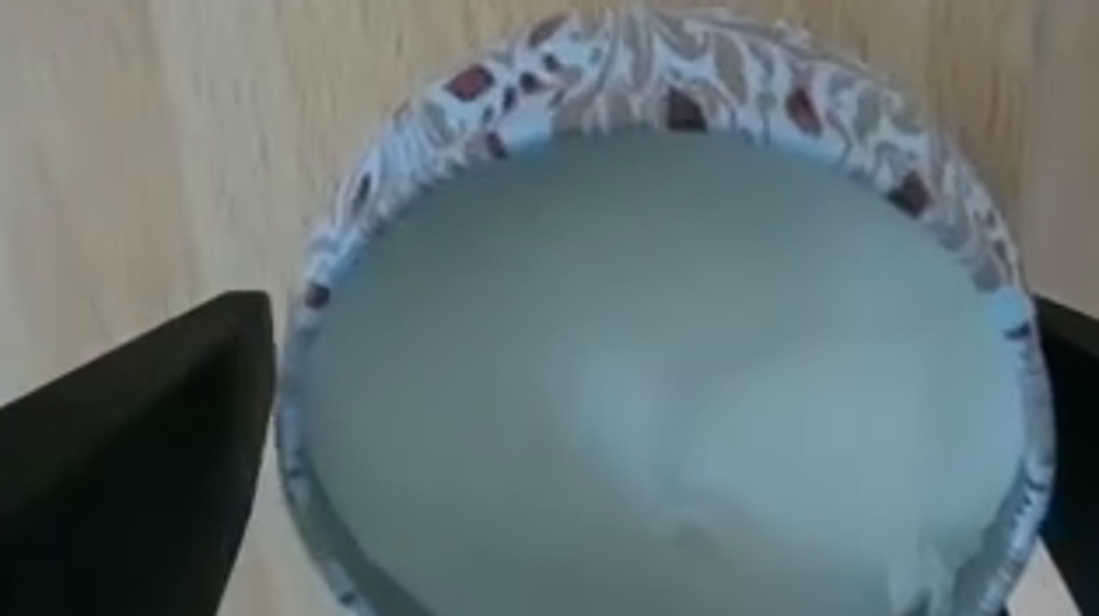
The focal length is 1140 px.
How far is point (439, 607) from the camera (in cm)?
9.9
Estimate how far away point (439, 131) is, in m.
0.08
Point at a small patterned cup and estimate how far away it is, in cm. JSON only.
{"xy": [663, 383], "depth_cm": 9.0}
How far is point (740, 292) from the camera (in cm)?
8.6
